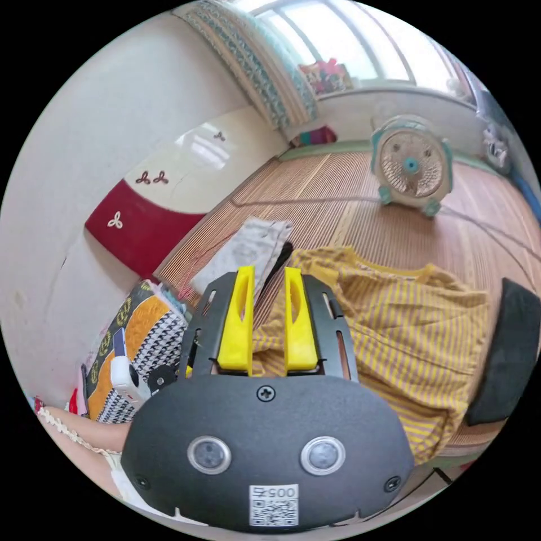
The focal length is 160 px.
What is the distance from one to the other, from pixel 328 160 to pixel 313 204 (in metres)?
0.652

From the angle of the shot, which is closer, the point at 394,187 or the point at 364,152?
the point at 394,187

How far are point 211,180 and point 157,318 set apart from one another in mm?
1003

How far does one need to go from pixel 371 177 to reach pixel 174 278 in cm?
129.9

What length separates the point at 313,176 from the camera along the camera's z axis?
93.9 cm

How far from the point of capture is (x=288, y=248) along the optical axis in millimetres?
573

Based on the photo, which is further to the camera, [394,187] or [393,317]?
[394,187]

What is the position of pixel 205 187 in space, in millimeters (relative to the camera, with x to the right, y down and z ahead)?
(-493, -622, 1003)

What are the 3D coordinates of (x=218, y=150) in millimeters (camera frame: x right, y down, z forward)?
(-438, -985, 1009)

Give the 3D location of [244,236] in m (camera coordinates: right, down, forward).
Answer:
(-0.113, -0.143, 0.612)

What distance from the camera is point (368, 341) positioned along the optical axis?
1.044 feet

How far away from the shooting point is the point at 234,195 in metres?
1.162

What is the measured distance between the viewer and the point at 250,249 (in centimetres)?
54.0

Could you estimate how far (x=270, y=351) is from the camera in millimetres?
417

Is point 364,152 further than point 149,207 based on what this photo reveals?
Yes

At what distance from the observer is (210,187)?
102.7cm

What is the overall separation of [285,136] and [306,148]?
0.347 metres

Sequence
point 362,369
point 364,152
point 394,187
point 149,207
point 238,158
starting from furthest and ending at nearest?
point 238,158, point 364,152, point 149,207, point 394,187, point 362,369

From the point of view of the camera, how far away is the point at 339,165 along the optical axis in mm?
898

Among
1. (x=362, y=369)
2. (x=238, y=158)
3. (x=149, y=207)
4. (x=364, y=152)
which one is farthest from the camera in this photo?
(x=238, y=158)

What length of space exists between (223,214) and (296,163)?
31.90 inches

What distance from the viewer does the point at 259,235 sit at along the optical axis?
22.01 inches

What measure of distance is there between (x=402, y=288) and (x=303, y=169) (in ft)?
3.683
